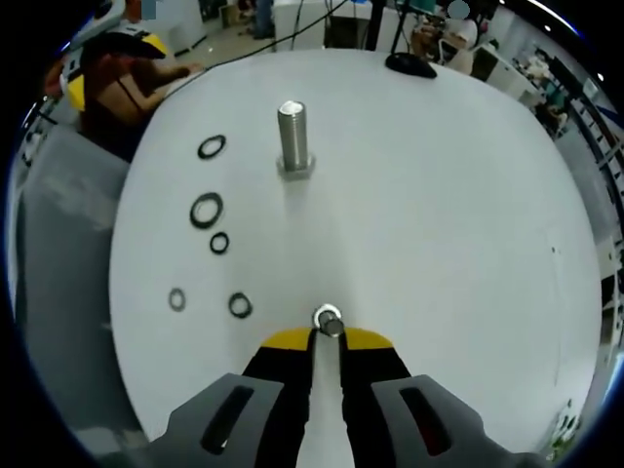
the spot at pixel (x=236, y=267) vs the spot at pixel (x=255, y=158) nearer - the spot at pixel (x=236, y=267)
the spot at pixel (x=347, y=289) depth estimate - 0.142 m
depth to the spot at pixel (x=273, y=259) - 0.148 m
